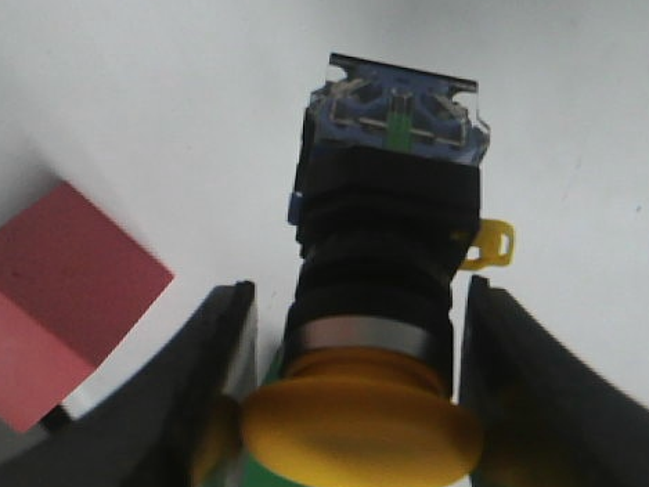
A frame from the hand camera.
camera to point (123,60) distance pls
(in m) About 0.248 m from the camera.
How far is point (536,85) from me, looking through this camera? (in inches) Estimated at 8.1 in.
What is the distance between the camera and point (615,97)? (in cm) It's about 20.0 cm away.
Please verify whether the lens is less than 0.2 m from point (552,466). Yes
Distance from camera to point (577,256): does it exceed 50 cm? No
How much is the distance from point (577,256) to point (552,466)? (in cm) Roughly 17.0 cm.
